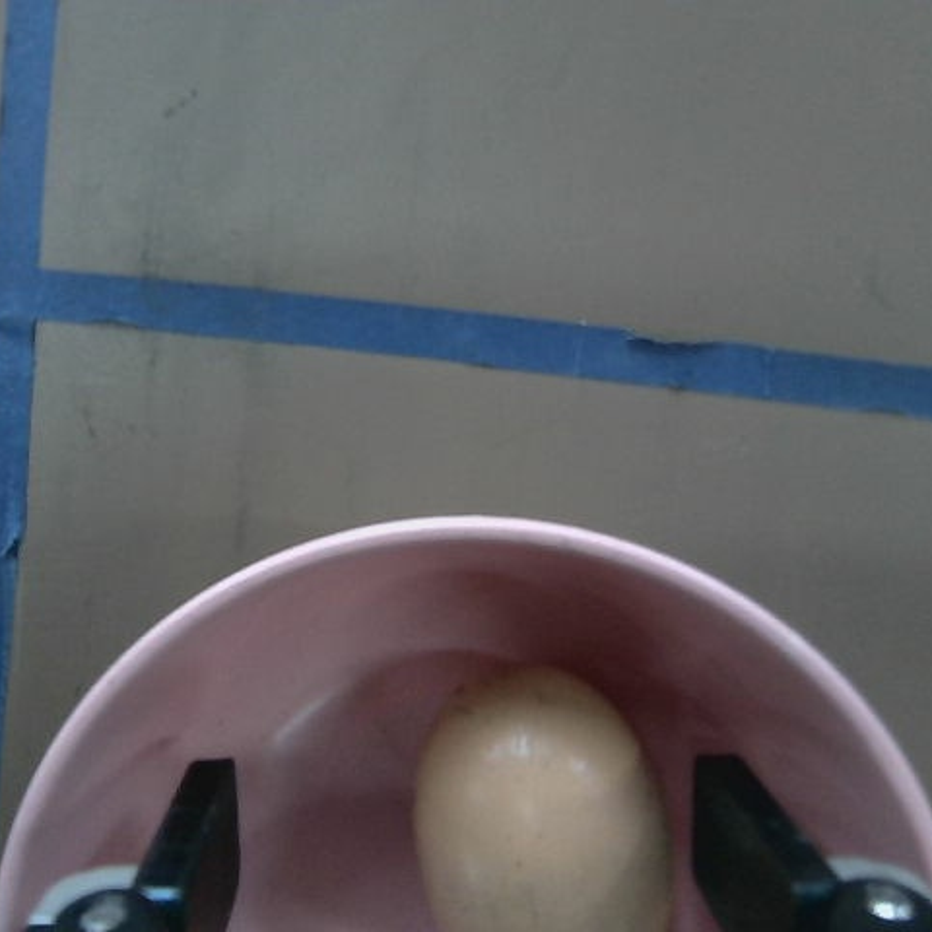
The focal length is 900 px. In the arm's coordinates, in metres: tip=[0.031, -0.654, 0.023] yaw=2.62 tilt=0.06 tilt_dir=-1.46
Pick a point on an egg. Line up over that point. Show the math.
Egg: at (538, 820)
Where the gripper would land: (461, 791)
Gap right in the picture: about 0.011 m
Gap up in the picture: about 0.004 m
Picture right, in the arm's axes = (cos(yaw), sin(yaw)) = (cos(2.62), sin(2.62)) = (-0.867, 0.498)
Picture up, in the arm's axes = (-sin(yaw), cos(yaw)) = (-0.498, -0.867)
Move = gap right * picture right + gap up * picture up = 0.011 * (-0.867, 0.498) + 0.004 * (-0.498, -0.867) = (-0.012, 0.002) m
New position = tip + move = (0.031, -0.654) + (-0.012, 0.002) = (0.019, -0.652) m
Distance to move = sqrt((-0.012)^2 + 0.002^2) = 0.012 m
Lined up before the move (within 0.02 m)? 0.012 < 0.02, so yes
